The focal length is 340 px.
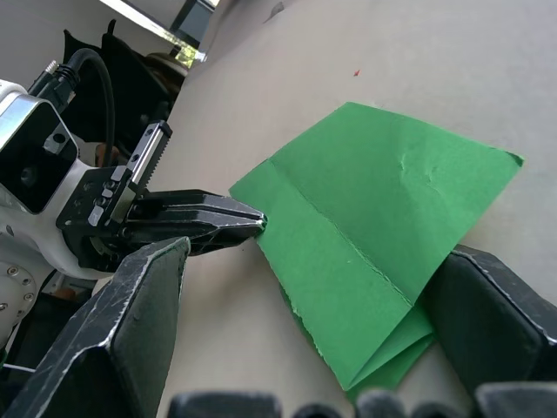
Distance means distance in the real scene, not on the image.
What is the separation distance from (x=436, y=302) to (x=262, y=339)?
0.087 m

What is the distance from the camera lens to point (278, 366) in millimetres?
133

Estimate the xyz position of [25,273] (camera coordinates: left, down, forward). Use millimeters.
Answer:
(171, 44, 228)

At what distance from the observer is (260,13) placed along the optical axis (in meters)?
0.380

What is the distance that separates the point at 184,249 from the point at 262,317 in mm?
72

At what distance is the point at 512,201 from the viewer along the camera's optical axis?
8.8cm

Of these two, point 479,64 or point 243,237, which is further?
point 243,237

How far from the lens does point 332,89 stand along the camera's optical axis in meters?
0.190

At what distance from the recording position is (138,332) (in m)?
0.064

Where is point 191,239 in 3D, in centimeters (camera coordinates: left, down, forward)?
(3.9, 1.5, 15.3)

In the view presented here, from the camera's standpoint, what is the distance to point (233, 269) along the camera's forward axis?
197mm

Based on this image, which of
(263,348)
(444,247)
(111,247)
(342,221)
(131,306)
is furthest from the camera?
(111,247)

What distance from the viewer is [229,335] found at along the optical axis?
17.4 centimetres

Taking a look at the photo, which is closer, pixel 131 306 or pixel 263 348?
pixel 131 306

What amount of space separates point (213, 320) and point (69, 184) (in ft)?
0.346

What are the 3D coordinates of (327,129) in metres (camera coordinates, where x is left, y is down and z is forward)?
(-0.021, -0.034, 0.150)

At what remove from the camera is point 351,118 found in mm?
141

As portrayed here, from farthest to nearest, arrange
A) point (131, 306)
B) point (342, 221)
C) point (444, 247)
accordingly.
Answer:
1. point (342, 221)
2. point (444, 247)
3. point (131, 306)

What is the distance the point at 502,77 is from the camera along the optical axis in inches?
4.34

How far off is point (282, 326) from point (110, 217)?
3.77 inches

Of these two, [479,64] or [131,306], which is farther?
[479,64]

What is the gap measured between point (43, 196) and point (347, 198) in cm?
14.4

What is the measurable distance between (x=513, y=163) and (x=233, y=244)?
109 mm
